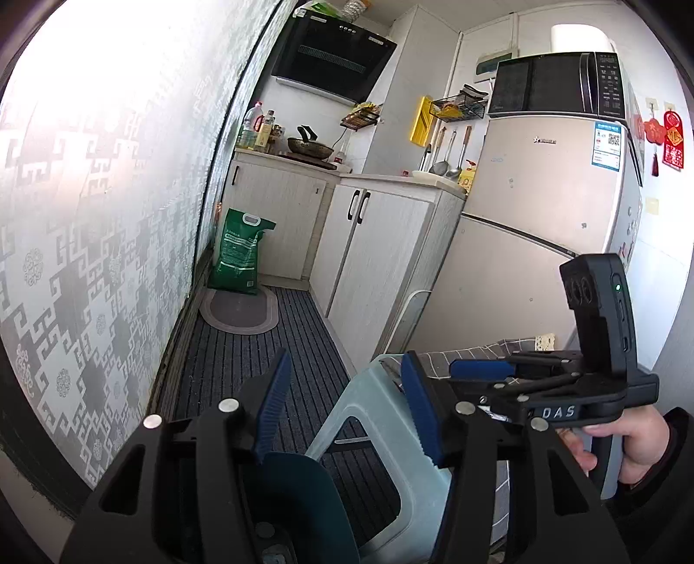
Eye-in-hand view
Query: Measure how much further back the green sack near x=241, y=252 is relative to the dark grey ribbed floor mat near x=243, y=365. (Unit: cm)
Result: 43.6 cm
Query: Guess how far the pale blue plastic stool near x=382, y=425 is from the lens. (Unit: cm)
Result: 27.7 cm
Query: Straight-line distance, the green sack near x=241, y=252 to the white cupboards near x=382, y=256 in cm?
Result: 78.1 cm
Query: Which of the spot at pixel x=461, y=413 and the white cupboards near x=382, y=256 is the camera farther from?
Result: the white cupboards near x=382, y=256
Query: How much farther off is the spot at pixel x=444, y=247 than the spot at pixel x=484, y=310 in cm?
Result: 17.6 cm
Query: For this image, determine the depth of the spot at pixel x=268, y=311. (Unit: cm)
Result: 125.1 cm
